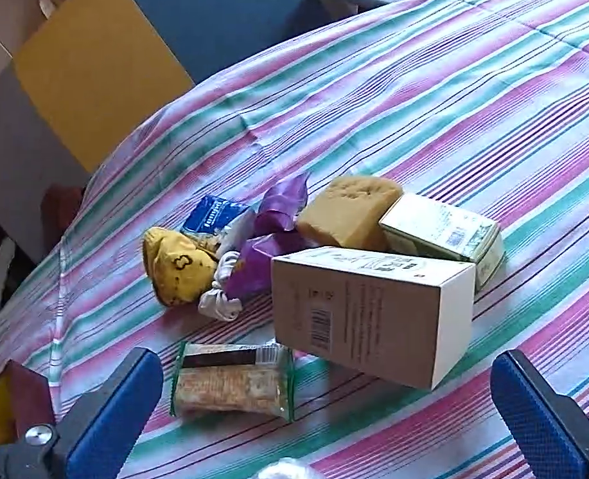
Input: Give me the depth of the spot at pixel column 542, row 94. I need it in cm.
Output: 27.1 cm
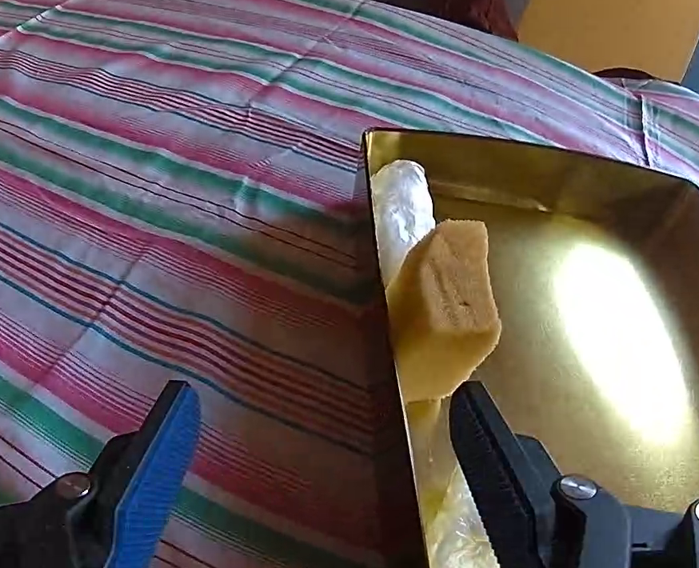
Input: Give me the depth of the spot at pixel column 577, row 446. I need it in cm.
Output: 22.1 cm
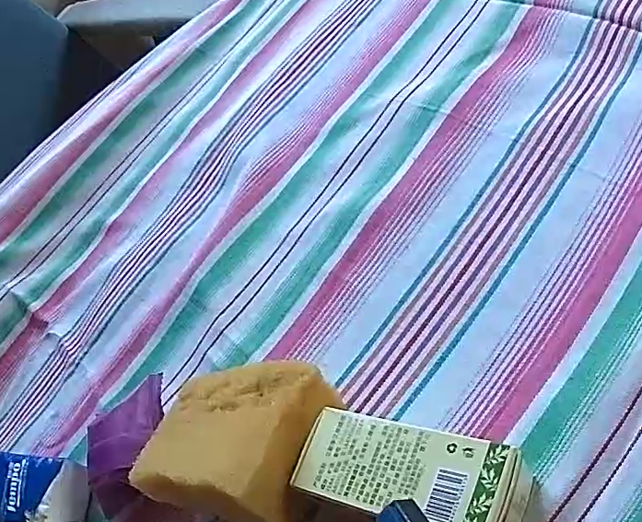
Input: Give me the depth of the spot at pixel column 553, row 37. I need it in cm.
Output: 26.9 cm
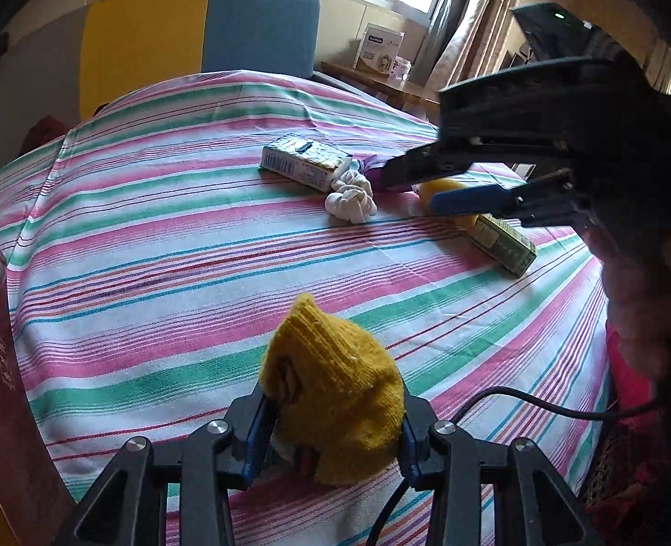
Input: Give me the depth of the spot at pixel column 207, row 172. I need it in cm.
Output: 22.5 cm
